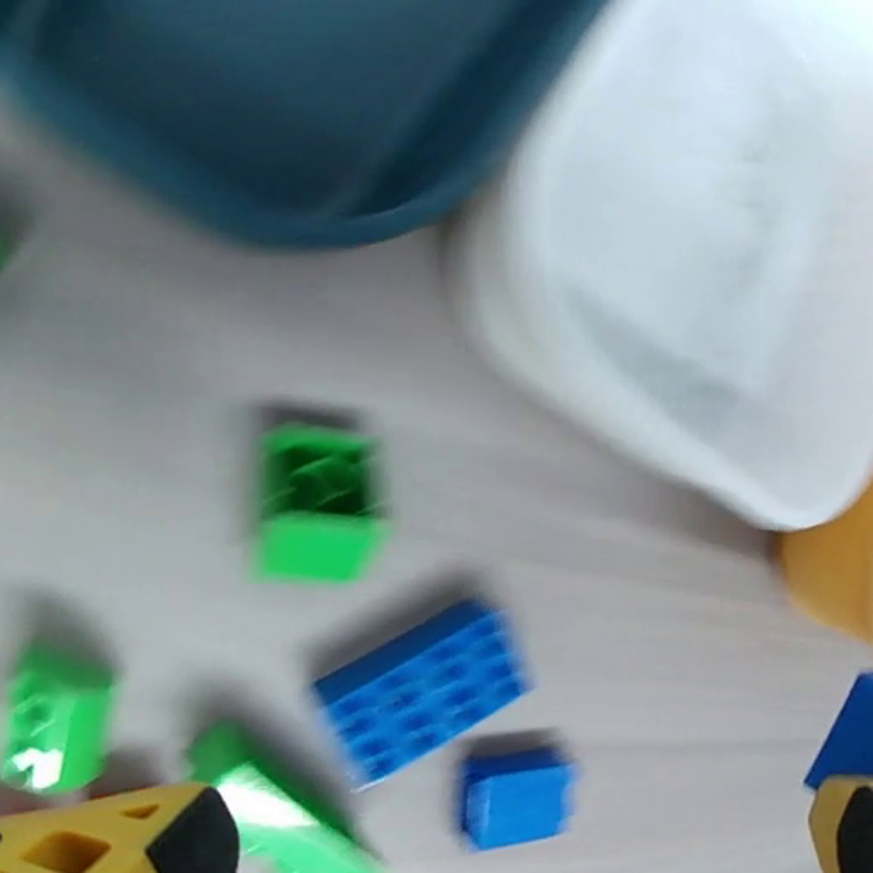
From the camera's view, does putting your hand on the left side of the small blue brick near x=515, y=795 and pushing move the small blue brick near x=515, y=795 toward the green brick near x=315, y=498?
no

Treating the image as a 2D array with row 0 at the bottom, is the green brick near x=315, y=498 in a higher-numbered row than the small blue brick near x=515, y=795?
yes

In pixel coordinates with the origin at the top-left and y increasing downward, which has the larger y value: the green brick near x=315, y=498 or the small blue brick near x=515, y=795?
the small blue brick

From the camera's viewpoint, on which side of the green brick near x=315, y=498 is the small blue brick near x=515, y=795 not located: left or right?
left

